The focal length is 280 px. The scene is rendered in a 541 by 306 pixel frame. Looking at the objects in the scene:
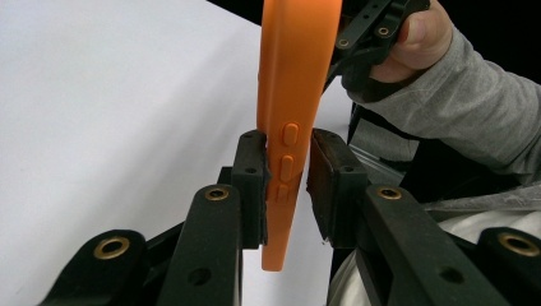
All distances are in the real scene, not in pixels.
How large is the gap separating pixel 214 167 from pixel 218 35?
25.2cm

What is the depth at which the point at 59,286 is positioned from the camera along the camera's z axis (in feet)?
0.153

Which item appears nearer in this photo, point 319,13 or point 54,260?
point 319,13

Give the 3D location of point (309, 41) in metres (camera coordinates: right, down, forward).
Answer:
(0.010, -0.030, 0.073)

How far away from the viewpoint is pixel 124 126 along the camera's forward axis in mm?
266

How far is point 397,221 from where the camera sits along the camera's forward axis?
6.1 centimetres

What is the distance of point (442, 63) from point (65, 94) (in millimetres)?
340

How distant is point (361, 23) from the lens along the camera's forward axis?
0.150m

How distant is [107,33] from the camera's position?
13.46 inches

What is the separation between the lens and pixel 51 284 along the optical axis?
6.91 inches

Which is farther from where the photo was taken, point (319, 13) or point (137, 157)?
point (137, 157)

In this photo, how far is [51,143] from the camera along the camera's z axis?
23.2cm

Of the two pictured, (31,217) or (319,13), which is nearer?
(319,13)

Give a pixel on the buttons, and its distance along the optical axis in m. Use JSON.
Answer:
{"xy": [289, 158], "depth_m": 0.097}

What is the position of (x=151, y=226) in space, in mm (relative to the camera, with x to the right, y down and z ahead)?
(-94, 58, 218)

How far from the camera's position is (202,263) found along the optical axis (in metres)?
0.050

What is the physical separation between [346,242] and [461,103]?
0.239m

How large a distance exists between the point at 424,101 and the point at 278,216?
0.204 m
